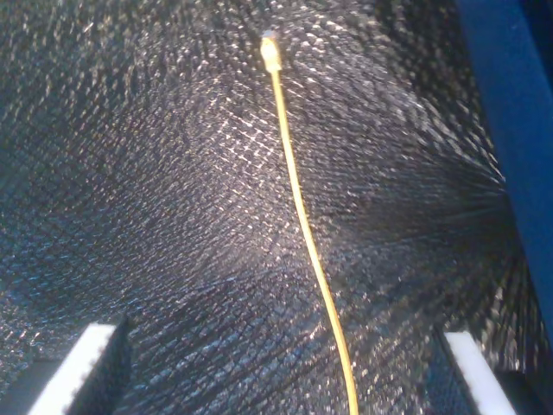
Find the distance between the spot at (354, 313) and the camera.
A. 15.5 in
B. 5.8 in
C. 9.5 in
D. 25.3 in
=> A.
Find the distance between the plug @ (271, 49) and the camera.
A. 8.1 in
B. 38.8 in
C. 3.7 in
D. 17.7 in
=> D.
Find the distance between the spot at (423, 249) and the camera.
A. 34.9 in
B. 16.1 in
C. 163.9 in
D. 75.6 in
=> B.
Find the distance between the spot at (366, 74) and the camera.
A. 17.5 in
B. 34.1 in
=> A.
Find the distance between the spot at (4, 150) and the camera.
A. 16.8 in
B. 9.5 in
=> A.
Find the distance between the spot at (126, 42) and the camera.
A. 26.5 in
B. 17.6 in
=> B.
